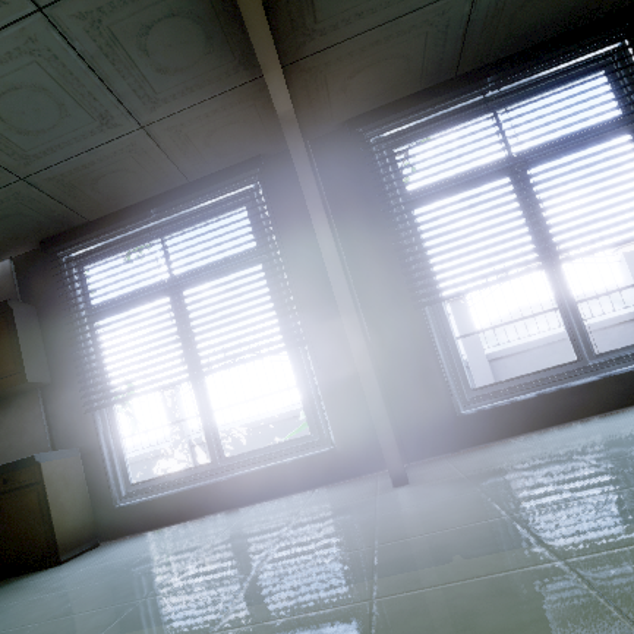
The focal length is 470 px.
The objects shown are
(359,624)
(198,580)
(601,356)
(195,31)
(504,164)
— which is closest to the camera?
(359,624)

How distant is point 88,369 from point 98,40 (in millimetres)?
2559

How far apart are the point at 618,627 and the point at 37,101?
3.54 m

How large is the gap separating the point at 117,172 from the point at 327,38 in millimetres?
1817

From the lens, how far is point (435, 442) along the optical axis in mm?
3576

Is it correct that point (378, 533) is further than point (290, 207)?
No

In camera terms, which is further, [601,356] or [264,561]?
[601,356]

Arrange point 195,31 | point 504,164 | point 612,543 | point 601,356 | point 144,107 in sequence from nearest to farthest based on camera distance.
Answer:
point 612,543 < point 195,31 < point 144,107 < point 601,356 < point 504,164

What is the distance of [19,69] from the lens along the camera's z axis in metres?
2.62

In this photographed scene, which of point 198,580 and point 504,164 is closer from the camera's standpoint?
point 198,580

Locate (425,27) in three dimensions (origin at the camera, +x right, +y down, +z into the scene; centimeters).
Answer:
(70, -189, 338)

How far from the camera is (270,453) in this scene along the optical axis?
3733 mm

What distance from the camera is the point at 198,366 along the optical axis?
3.89 m

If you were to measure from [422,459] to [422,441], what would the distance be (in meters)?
0.13

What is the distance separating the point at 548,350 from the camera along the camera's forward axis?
961 cm

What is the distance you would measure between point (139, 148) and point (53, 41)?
1026 millimetres

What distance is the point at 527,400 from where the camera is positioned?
11.7ft

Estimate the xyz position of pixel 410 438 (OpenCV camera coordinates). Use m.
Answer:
(0.71, 0.96, 3.61)

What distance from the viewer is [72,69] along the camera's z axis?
274 centimetres

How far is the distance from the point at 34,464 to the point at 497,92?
462 cm

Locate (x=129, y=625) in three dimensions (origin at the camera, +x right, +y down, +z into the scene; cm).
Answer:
(-67, 111, 152)

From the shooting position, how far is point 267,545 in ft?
7.17

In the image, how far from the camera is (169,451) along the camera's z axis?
33.5ft
